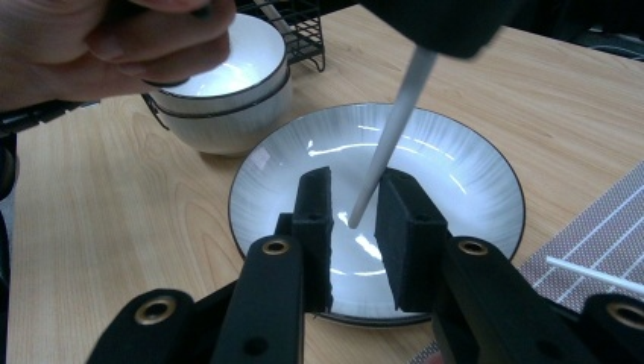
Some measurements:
whats closer to the camera point 468,251 or point 407,185
Answer: point 468,251
whats closer to the camera point 46,337 or point 142,50
Answer: point 142,50
whats closer to the camera point 73,119 or point 79,181
Answer: point 79,181
